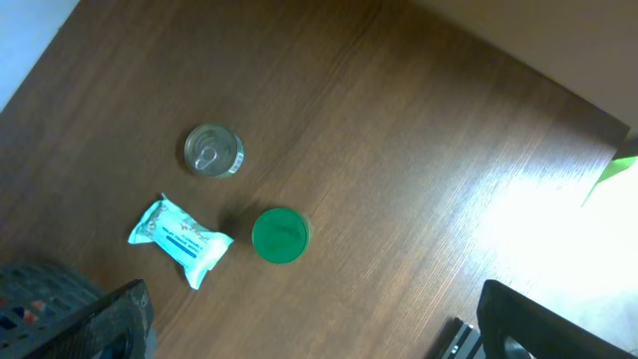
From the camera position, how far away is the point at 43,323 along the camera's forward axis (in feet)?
1.09

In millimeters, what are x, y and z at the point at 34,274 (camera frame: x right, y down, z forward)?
(-349, 119, 397)

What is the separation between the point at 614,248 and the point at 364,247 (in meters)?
0.34

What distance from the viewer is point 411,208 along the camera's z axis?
45.5 cm

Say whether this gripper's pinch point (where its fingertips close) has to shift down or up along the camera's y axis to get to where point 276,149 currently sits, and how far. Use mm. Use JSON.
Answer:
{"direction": "up", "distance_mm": 78}

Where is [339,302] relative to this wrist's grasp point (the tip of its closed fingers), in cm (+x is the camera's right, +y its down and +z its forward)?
(3.3, 13.7, 35.5)

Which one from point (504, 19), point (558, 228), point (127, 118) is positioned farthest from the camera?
point (127, 118)

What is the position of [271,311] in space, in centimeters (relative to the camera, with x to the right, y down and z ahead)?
(-6.3, 18.6, 45.4)

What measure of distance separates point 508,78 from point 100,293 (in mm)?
656

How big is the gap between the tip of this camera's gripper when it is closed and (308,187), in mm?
372

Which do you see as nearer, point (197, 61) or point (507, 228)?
point (507, 228)

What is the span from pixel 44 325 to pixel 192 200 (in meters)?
0.21

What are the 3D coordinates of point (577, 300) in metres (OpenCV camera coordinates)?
(0.354, 0.165, 0.433)

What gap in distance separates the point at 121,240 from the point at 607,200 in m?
0.69

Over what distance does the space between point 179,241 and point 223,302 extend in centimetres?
10.8

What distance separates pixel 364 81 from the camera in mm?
474

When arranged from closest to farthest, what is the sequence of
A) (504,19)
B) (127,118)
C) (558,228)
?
1. (504,19)
2. (558,228)
3. (127,118)

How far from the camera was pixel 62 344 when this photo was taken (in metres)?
0.06

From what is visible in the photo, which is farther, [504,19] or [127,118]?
[127,118]

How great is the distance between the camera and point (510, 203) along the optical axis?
44.9 cm

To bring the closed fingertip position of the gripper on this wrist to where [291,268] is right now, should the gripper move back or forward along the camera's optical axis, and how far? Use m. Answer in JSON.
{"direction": "forward", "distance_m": 0.362}

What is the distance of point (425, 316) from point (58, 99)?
63.6 cm

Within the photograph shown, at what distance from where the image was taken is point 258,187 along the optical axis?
18.48 inches

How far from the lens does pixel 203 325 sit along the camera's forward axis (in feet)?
1.50

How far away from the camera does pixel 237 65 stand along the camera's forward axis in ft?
1.60

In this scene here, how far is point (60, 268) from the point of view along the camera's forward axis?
0.44m
